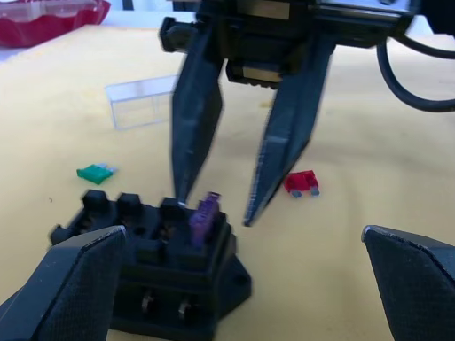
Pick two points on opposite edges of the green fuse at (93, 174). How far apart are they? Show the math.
Physical size ≈ 2.4 cm
Endpoints: (77, 174), (113, 174)
Size in pixels = 113 - 77 = 36 px
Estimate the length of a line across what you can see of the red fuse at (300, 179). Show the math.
Physical size ≈ 1.4 cm
Endpoints: (300, 171), (302, 194)
Size in pixels = √((302 - 300)² + (194 - 171)²) = 23 px
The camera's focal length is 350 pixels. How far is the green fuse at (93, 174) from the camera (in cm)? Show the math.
Distance from the camera = focal length × physical size / size in pixels = 350 × 2.4 / 36 = 23.3 cm
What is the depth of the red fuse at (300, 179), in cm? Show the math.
Distance from the camera = focal length × physical size / size in pixels = 350 × 1.4 / 23 = 21.3 cm
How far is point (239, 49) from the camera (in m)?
0.14
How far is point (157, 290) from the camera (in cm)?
13.2
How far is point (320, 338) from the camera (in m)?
0.13
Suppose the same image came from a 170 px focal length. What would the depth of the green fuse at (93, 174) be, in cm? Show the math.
Distance from the camera = focal length × physical size / size in pixels = 170 × 2.4 / 36 = 11.3 cm
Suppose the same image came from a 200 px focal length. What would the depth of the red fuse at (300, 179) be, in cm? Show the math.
Distance from the camera = focal length × physical size / size in pixels = 200 × 1.4 / 23 = 12.2 cm
